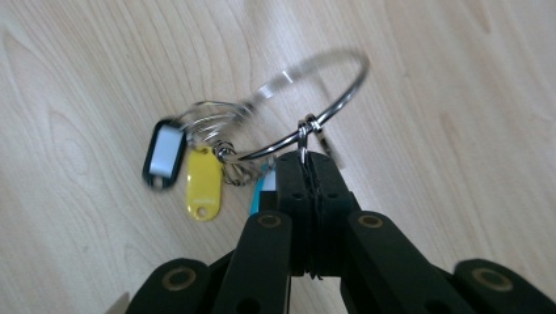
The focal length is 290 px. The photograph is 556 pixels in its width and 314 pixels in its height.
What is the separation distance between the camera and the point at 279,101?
18.4cm

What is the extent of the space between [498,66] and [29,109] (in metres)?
0.30

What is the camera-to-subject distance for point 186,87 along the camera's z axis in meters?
0.18

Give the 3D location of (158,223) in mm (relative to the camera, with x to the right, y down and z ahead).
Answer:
(-75, 42, 179)

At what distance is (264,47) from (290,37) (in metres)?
0.02

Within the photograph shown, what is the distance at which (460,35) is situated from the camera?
188 millimetres

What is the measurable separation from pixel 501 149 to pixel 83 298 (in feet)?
0.95

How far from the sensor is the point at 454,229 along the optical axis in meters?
0.19

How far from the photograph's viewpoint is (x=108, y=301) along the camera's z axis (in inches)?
6.99

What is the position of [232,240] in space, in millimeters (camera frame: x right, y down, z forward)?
(-28, 53, 182)

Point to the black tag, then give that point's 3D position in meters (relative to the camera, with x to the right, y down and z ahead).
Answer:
(163, 153), at (-0.069, -0.002, 0.173)

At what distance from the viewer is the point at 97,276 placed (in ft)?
0.58

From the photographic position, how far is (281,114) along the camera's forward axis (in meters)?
0.18

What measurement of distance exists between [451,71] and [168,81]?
185 mm

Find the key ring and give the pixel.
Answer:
[308, 107]

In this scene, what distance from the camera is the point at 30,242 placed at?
176mm
